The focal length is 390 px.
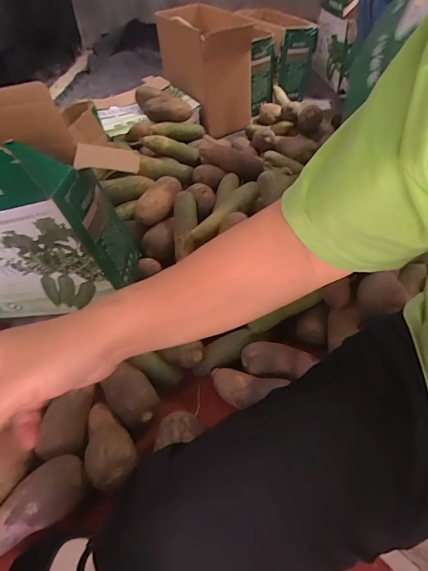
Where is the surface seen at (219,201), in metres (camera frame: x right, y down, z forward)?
(0.013, -0.186, 0.878)

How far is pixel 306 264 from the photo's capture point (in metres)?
0.330

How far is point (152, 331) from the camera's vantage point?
0.961ft

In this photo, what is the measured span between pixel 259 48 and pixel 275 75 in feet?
0.497

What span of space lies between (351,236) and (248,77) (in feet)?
4.386

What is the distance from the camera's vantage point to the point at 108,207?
66.7cm

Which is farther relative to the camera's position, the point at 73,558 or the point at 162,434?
the point at 162,434

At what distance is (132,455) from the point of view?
0.619 meters

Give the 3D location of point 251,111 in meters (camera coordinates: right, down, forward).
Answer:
(0.143, -0.670, 1.521)

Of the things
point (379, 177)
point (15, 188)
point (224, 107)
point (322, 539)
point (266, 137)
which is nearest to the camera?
point (379, 177)

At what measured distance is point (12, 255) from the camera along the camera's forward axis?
61.4cm

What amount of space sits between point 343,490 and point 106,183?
77.9 cm

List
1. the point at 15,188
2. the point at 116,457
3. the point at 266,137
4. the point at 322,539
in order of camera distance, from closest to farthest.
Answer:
the point at 322,539, the point at 15,188, the point at 116,457, the point at 266,137

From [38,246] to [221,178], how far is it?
54.7cm

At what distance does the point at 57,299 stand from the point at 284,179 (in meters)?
0.697

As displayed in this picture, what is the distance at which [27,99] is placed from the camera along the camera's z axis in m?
0.576

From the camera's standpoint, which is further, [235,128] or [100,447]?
[235,128]

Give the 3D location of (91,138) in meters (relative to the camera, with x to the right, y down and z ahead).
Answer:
(-0.355, -0.424, 1.139)

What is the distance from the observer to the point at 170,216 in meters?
0.934

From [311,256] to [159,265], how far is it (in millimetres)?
592

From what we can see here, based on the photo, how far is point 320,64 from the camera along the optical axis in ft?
5.704

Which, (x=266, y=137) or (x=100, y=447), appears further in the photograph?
(x=266, y=137)

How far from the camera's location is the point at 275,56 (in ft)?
4.819
